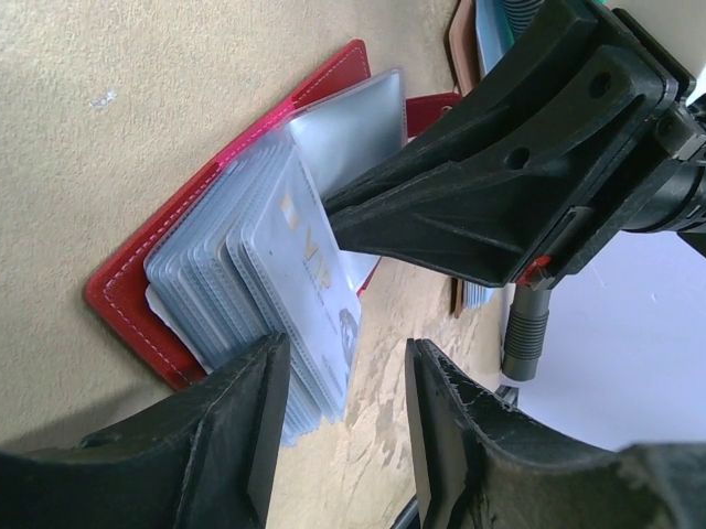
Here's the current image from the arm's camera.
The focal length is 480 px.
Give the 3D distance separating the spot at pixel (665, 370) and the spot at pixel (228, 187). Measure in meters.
0.660 meters

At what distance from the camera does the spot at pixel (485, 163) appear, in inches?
6.6 inches

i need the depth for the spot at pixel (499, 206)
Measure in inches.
7.3 inches

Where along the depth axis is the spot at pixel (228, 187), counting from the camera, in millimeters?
148 millimeters

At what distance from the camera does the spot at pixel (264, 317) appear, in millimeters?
144 millimeters

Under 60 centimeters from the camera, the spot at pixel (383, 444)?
yes

